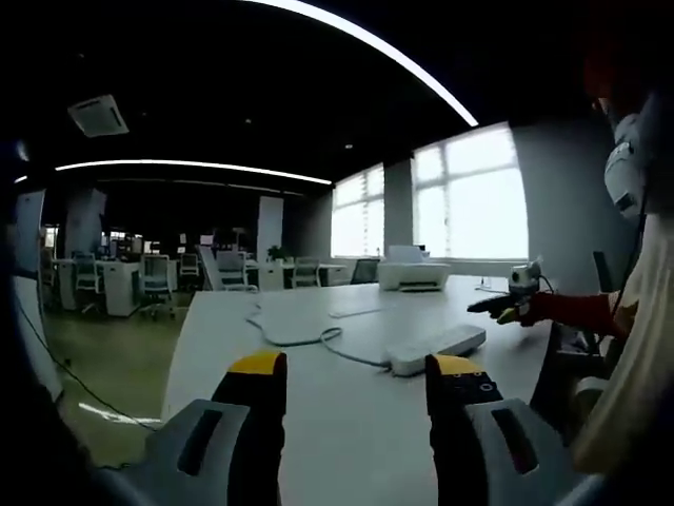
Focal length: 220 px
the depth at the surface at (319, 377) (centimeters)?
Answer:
30.3 centimeters
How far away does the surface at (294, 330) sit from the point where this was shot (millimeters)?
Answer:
528 millimeters
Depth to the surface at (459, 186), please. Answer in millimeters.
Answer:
2659 millimeters
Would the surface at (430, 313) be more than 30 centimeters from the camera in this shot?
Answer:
Yes
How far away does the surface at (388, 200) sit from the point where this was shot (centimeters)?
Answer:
369.3 centimeters
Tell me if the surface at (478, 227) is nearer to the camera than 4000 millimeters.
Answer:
Yes
